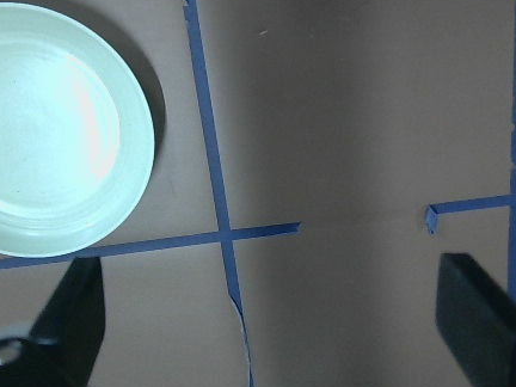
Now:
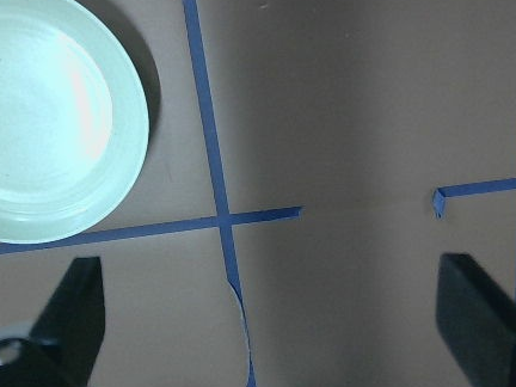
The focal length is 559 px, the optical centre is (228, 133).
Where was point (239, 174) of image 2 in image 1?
[240, 191]
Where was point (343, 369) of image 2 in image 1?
[341, 382]
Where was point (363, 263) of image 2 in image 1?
[359, 277]
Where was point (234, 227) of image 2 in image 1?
[235, 242]
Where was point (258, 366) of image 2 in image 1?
[258, 378]
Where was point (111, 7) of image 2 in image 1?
[120, 33]
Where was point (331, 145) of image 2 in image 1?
[327, 163]
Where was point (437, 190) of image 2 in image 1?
[430, 207]
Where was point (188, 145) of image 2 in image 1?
[191, 163]
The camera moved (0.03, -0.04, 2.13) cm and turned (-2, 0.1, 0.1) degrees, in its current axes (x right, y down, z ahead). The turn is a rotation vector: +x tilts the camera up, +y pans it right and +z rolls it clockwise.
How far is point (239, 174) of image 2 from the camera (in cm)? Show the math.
Match in image 1: (240, 191)
Lens distortion: small
Corrected for the turn = (240, 191) rotated by (2, -0.1, -0.1) degrees = (239, 171)
Shift in y = 171 - 174 = -3 px, too small to triangulate
Depth by eye ≈ 43.4 cm
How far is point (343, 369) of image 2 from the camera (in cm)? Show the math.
Match in image 1: (341, 382)
Lens distortion: small
Corrected for the turn = (341, 382) rotated by (2, -0.1, -0.1) degrees = (339, 359)
Shift in y = 359 - 369 = -10 px
Pixels from centre = 359 - 133 = 226 px
Depth = (focal length * move down - pixels from centre * move ahead) / shift = (559 * (-0.04) - 226 * 2.13) / (-10) = (-22.36 - 481.38) / (-10) = -503.74 / (-10) = 50.4 cm
